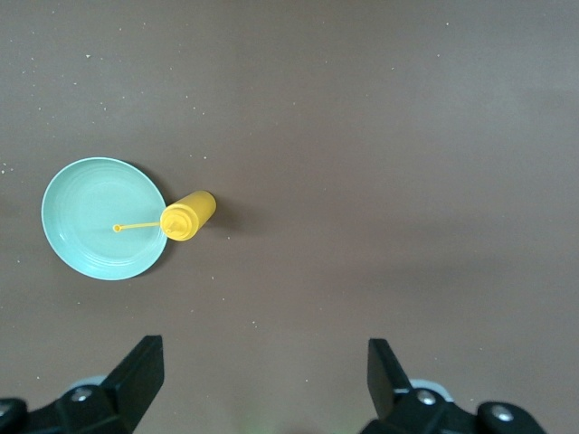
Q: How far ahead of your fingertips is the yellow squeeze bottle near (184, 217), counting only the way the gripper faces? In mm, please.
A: roughly 264 mm
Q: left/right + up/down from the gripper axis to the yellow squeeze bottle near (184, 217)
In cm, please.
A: 11.6 cm to the left / 3.1 cm up
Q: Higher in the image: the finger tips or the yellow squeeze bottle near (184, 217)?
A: the yellow squeeze bottle near (184, 217)
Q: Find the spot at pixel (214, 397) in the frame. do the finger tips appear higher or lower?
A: higher
